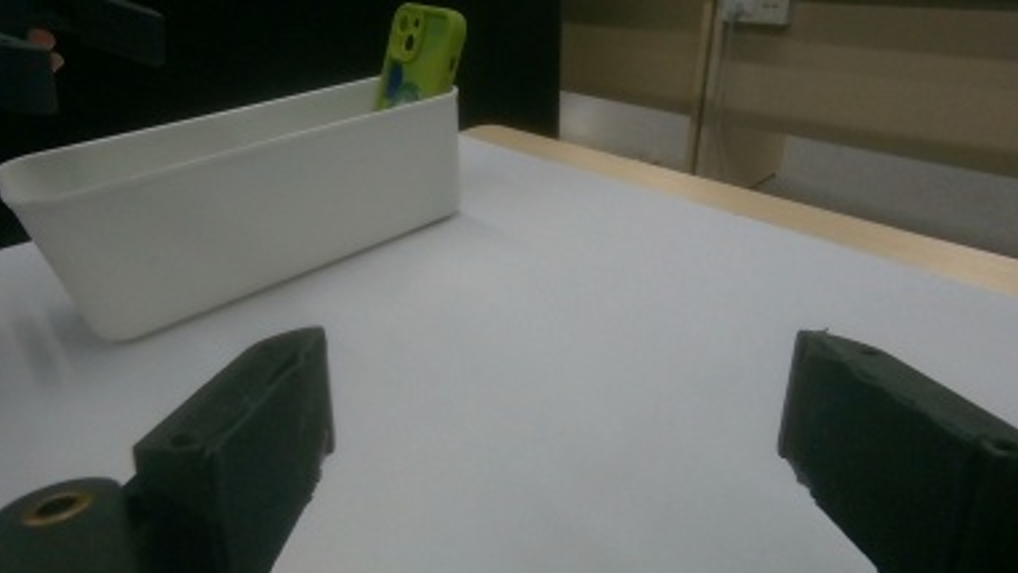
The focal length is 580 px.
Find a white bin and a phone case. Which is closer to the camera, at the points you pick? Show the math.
White bin: pixel (179, 214), depth ≈ 32.3 cm
Phone case: pixel (427, 33), depth ≈ 41.9 cm
Compare the depths: 32.3 < 41.9
Closer to the camera: white bin
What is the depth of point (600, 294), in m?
0.355
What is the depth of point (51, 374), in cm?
31.9
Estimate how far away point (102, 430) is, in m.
0.281
